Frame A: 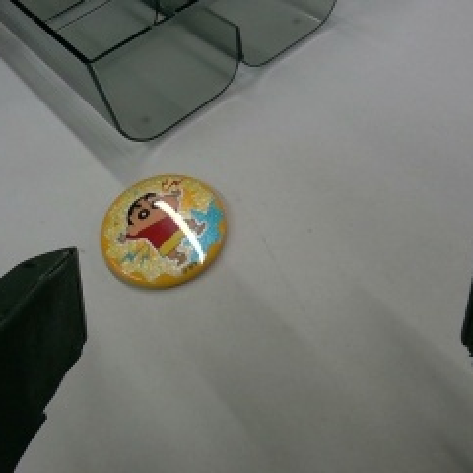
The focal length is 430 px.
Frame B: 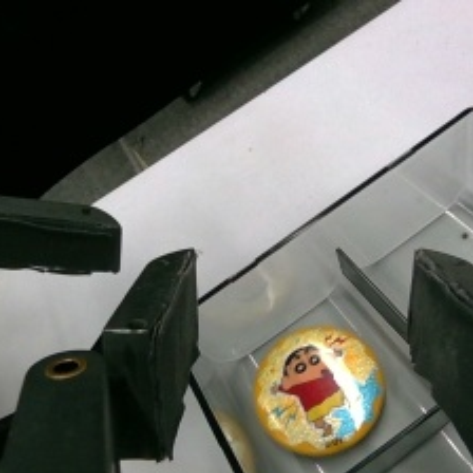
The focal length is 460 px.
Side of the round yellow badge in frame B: right.
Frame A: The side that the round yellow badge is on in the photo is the left.
